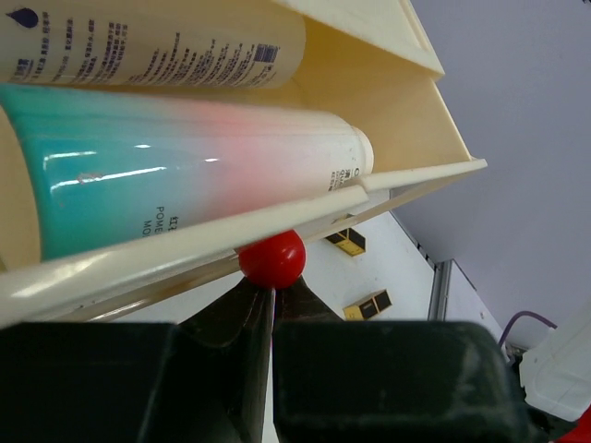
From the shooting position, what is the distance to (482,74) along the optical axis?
0.51 metres

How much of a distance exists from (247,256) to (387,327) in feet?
0.25

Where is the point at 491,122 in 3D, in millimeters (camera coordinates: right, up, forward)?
(306, 155, 542)

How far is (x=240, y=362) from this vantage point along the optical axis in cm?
5.4

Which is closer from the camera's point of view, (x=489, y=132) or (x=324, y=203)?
(x=324, y=203)

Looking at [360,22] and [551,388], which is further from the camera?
[551,388]

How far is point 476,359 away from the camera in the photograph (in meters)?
0.03

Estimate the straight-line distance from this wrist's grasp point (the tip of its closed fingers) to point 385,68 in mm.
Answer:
110

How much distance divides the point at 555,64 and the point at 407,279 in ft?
1.17

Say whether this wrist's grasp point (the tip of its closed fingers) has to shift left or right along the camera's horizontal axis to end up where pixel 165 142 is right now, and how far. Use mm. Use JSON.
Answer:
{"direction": "left", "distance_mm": 23}

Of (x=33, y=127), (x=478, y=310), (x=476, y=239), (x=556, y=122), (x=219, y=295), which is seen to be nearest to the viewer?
(x=33, y=127)

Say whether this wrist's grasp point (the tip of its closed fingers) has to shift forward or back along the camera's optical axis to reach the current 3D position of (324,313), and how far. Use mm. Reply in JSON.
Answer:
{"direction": "back", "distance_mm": 62}

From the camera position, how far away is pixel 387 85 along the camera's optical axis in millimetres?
181

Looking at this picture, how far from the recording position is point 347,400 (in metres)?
0.03

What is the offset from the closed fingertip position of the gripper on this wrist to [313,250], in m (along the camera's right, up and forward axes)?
(0.035, -0.014, 0.290)

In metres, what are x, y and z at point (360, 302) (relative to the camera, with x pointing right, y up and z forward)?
(0.088, -0.095, 0.443)

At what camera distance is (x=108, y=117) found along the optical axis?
0.252 ft

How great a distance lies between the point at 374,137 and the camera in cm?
19.8

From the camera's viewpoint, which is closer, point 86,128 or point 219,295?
point 86,128

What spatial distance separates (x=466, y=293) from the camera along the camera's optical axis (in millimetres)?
714

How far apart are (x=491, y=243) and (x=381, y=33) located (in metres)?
0.64

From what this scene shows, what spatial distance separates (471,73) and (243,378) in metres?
0.58

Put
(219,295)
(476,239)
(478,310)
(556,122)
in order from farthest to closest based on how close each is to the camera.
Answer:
(478,310)
(476,239)
(556,122)
(219,295)

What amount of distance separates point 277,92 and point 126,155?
0.13 metres

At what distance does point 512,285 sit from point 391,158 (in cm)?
65.4

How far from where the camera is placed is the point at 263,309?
0.308 feet

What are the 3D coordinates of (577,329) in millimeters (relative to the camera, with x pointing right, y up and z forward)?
(285, -103, 354)
